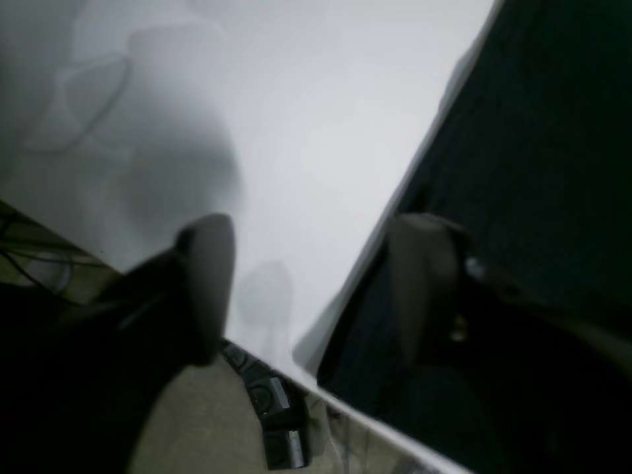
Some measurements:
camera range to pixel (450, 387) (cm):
20
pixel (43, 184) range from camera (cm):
24
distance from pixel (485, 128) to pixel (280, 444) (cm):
90
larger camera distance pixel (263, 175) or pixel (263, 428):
pixel (263, 428)
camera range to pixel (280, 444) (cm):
88
